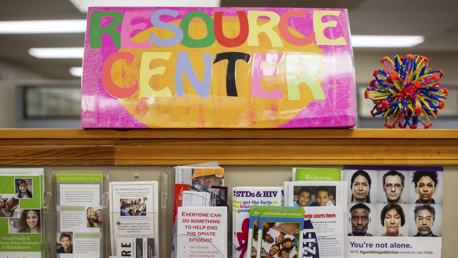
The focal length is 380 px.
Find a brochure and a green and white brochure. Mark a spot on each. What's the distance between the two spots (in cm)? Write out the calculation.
Brochure: pixel (395, 211), depth ≈ 80.5 cm
Green and white brochure: pixel (79, 215), depth ≈ 78.4 cm
Difference across the image ≈ 65.8 cm
Depth difference = 80.5 − 78.4 = 2.1 cm
Total distance = √(difference across the image² + depth difference²) = √(65.8² + 2.1²) = 65.8 cm
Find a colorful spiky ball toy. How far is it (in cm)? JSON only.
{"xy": [406, 91], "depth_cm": 78.2}
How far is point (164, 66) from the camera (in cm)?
77.5
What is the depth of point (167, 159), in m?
0.785
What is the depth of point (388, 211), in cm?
80.6
